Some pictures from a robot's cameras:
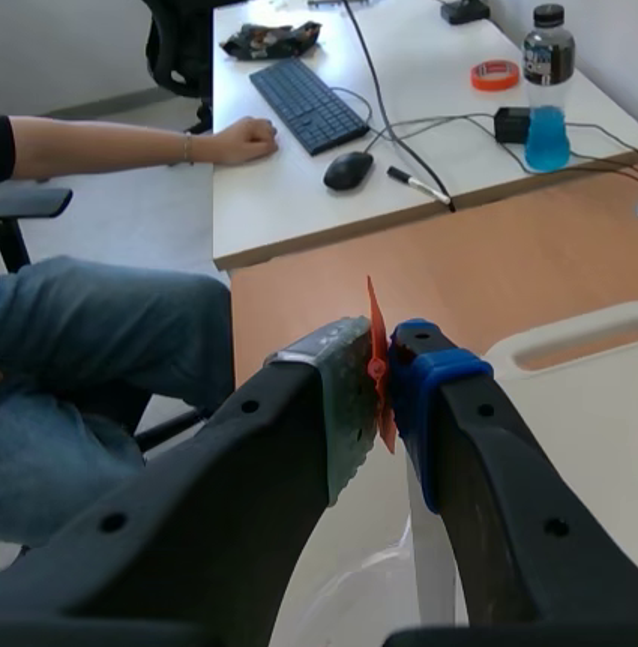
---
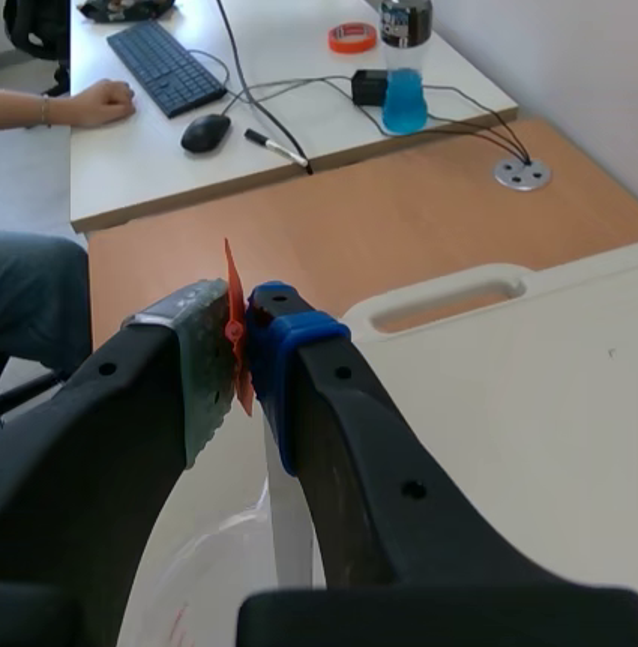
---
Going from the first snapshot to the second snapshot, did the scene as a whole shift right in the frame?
no
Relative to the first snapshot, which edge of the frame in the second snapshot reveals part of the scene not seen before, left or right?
right
